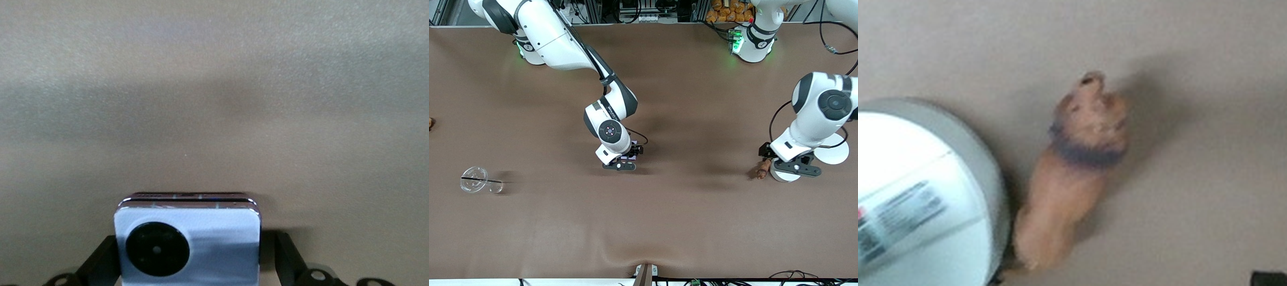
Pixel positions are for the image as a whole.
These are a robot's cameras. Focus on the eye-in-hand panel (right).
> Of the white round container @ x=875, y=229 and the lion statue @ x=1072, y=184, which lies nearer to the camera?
In the comparison between the white round container @ x=875, y=229 and the lion statue @ x=1072, y=184, the closer to the camera is the lion statue.
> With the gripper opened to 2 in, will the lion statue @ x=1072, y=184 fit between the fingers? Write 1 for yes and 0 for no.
1
